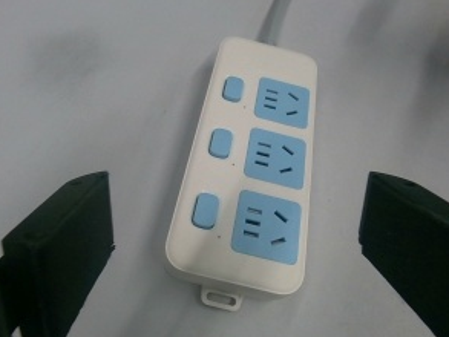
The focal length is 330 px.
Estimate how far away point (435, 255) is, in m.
0.073
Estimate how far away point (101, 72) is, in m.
0.242
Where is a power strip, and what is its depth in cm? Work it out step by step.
Pixel: (239, 225)
Edge pixels: (189, 163), (308, 192)
Size in the image = sqrt((308 - 189)^2 + (192 - 163)^2) = 122 px
Physical size ≈ 6.8 cm
Distance from the camera = focal length * physical size / size in the image = 330 * 6.8 / 122 = 18.4 cm
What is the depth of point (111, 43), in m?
0.256
